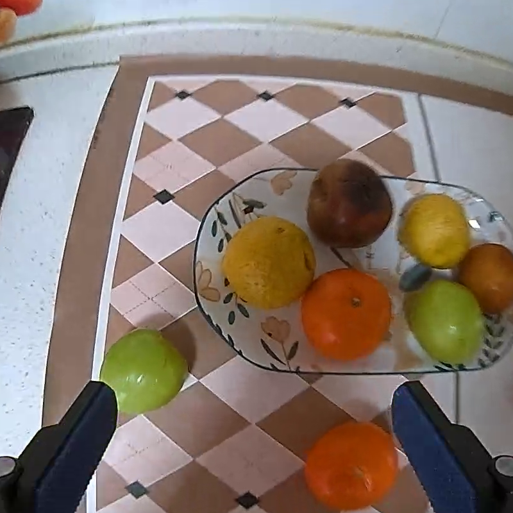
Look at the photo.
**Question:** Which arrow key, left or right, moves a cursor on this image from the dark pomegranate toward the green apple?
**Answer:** right

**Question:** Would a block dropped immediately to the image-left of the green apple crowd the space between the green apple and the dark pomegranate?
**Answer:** yes

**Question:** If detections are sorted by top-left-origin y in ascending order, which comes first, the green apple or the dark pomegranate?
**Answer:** the dark pomegranate

